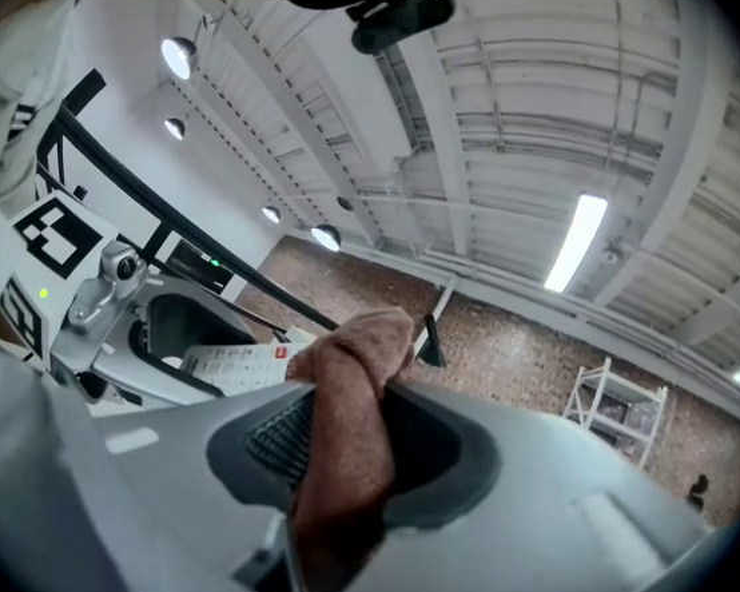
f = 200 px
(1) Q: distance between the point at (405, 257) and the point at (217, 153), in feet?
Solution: 18.6 ft
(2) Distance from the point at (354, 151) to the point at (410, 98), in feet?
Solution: 4.0 ft
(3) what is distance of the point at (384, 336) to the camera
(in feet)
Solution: 0.3 ft
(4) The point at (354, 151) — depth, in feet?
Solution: 8.1 ft
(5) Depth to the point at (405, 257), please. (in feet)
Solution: 12.7 ft
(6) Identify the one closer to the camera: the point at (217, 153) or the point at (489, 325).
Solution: The point at (489, 325)
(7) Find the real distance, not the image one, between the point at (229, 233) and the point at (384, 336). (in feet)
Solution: 21.5 ft
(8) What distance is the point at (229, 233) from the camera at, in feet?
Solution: 16.1 ft
